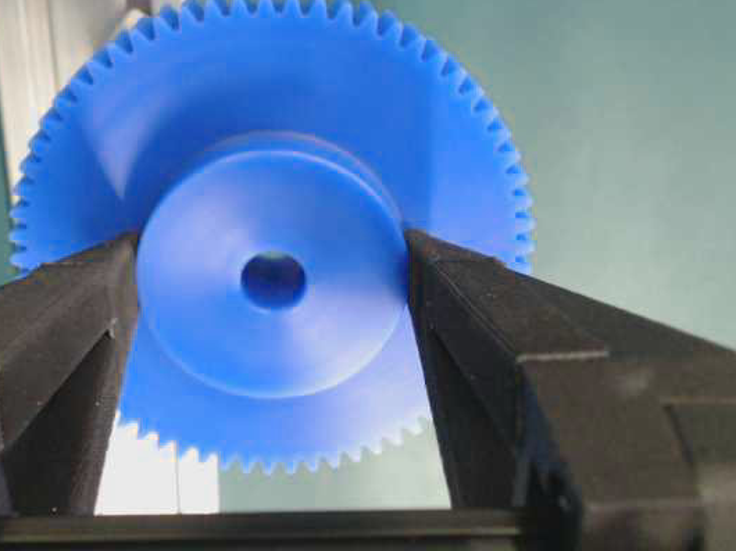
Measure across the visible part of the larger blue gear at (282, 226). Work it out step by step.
Real size ≈ 9.4 cm
Opposite edges: (140, 22), (417, 419)
Size in the image = √((417 − 140)² + (419 − 22)²) = 484 px
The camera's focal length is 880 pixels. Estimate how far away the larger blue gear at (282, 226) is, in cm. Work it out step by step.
Depth = focal length × real size / size in the image = 880 × 9.4 / 484 = 17.1 cm
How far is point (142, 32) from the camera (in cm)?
15.7
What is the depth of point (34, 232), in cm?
17.0
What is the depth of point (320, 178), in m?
0.15
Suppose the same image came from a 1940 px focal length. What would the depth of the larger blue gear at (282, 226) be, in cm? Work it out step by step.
Depth = focal length × real size / size in the image = 1940 × 9.4 / 484 = 37.7 cm
